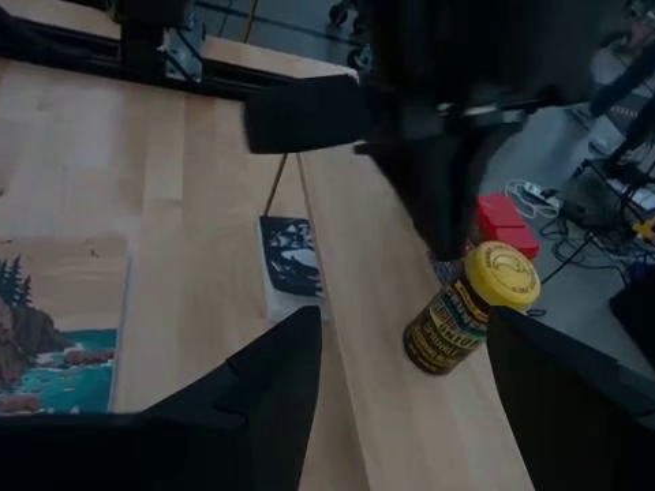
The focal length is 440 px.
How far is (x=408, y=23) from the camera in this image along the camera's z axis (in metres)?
0.197

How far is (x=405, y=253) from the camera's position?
410 mm

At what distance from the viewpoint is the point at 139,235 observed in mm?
509

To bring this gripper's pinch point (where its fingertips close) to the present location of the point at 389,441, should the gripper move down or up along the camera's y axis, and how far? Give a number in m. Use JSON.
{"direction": "down", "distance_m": 0.111}

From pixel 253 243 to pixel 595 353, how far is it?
495 millimetres

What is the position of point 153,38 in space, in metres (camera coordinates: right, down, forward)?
(-0.241, -0.288, 0.637)

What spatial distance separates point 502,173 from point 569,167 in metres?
0.660

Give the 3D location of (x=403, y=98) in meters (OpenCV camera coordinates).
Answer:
(0.036, -0.069, 0.208)

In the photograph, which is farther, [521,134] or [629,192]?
[521,134]

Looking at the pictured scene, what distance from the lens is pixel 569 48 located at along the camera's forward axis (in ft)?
0.568

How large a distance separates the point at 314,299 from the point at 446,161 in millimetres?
301

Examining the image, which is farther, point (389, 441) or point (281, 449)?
point (389, 441)

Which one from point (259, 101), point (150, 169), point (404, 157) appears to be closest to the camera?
point (259, 101)

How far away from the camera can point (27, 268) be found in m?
0.437

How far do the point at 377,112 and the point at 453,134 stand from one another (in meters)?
0.041

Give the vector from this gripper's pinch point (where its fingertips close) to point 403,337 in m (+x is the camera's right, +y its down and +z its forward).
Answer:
(0.041, 0.054, 0.240)

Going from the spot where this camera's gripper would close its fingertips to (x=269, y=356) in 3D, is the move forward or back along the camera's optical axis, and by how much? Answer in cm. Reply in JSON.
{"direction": "back", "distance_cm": 3.1}

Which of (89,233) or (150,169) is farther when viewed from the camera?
(150,169)

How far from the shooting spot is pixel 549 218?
2241mm

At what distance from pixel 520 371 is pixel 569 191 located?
2817mm

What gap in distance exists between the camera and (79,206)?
50.8 cm

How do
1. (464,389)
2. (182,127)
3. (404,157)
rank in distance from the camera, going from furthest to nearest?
1. (182,127)
2. (464,389)
3. (404,157)

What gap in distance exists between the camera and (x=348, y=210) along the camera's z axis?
0.423 metres

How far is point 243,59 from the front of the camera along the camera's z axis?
78.2 cm

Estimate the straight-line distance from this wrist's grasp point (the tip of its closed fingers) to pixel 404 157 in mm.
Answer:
135

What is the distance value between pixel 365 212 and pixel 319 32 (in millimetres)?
2640

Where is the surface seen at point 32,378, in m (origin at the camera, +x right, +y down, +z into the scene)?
(-0.239, 0.108, 0.378)
